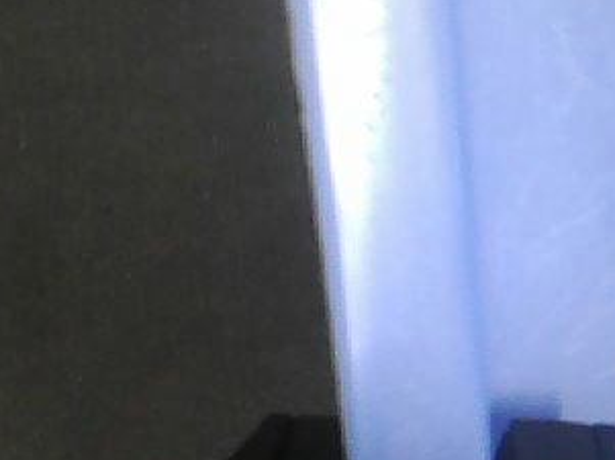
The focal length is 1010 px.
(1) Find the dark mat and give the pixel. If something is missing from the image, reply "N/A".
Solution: (31, 195)
